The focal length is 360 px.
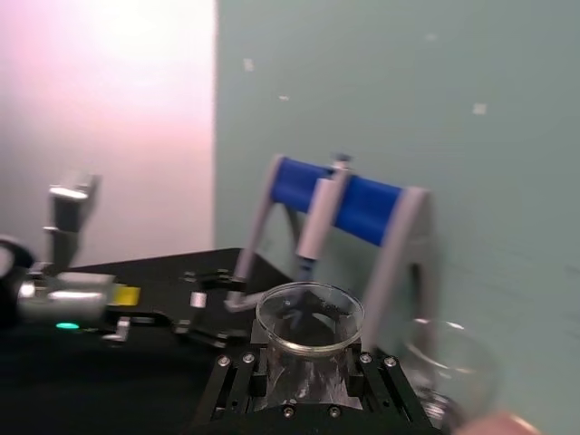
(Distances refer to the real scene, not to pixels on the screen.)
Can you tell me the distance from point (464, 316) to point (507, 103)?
9.68 inches

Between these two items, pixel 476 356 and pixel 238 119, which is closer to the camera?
pixel 476 356

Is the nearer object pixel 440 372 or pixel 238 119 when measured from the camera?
pixel 440 372

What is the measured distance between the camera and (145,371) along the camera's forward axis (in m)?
0.460

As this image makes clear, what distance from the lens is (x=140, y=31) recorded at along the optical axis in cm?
91.6

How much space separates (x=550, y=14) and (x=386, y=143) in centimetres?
22.4

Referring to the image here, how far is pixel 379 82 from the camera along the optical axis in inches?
20.20

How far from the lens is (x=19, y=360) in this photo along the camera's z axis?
18.25 inches

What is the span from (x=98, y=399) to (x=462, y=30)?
595 mm

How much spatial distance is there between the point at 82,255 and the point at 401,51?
0.978m

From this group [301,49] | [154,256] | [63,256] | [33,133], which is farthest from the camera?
[154,256]

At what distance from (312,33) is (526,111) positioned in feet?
1.355

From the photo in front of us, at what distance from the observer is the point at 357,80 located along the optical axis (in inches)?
21.69

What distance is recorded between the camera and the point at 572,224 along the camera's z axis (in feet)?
1.073

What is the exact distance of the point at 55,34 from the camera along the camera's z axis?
2.758 feet

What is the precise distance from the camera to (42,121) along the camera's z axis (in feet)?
2.887

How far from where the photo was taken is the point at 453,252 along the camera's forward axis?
43.4cm

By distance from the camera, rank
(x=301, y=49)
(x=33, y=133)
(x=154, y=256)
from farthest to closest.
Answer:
(x=154, y=256) > (x=33, y=133) > (x=301, y=49)

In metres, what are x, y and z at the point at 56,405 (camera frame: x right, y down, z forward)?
(-0.260, 0.211, 0.398)

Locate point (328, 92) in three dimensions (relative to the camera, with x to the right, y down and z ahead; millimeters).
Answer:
(70, -215, 614)

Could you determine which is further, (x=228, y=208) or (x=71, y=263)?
(x=228, y=208)

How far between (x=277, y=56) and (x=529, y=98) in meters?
0.520

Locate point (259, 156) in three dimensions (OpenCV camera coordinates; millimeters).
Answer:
(-67, -146, 849)
